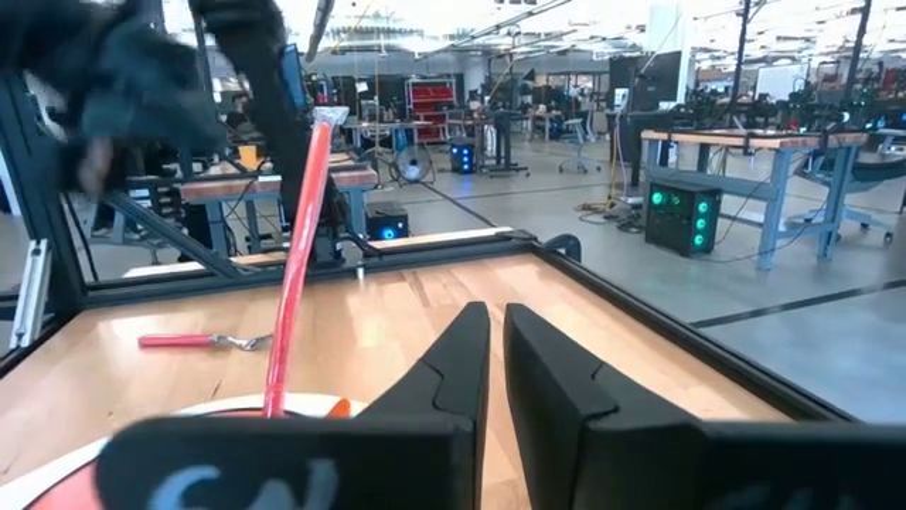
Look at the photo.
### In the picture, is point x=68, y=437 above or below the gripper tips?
Below

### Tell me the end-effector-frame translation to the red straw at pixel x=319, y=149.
5.9 cm to the left, 3.2 cm up, 7.4 cm forward

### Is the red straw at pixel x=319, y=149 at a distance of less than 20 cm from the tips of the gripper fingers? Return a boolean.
True

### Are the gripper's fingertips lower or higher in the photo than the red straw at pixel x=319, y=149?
Lower

